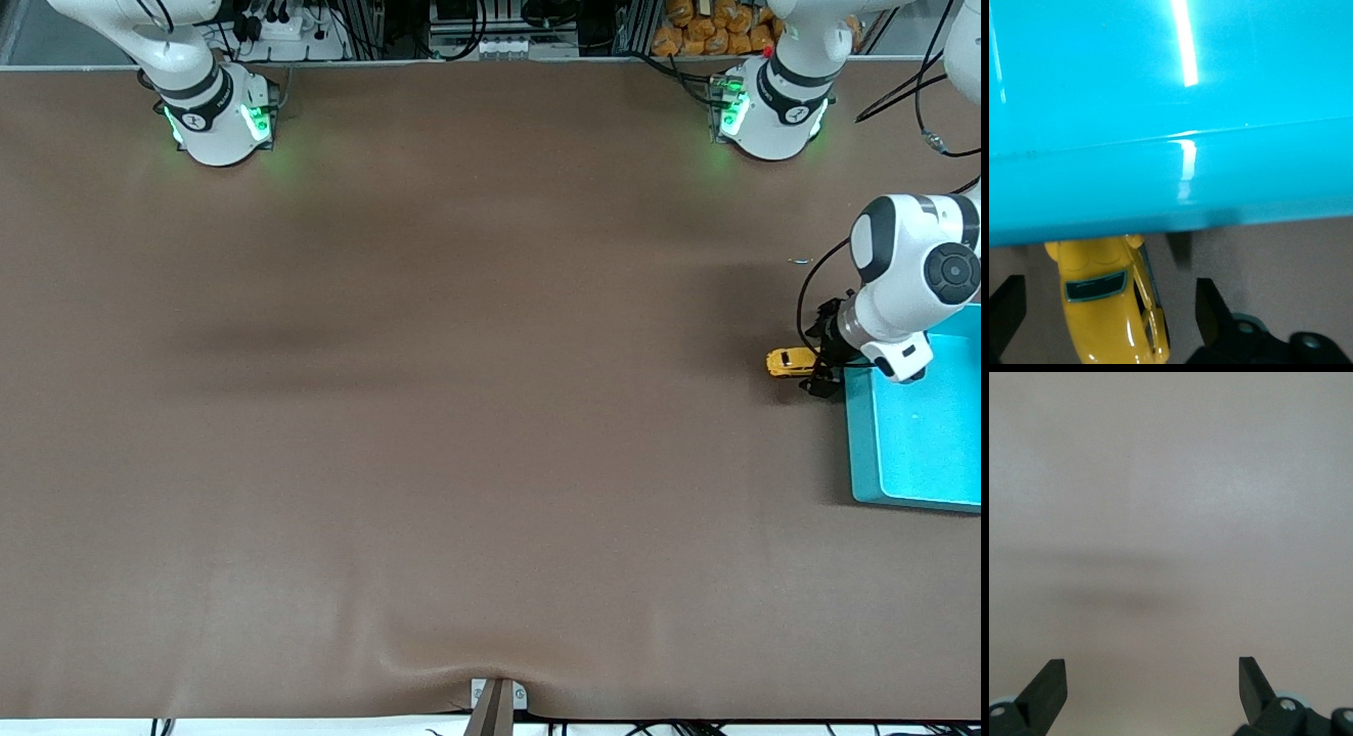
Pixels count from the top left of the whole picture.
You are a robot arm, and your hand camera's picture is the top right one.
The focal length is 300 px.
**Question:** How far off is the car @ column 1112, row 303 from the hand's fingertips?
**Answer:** Approx. 3.0 centimetres

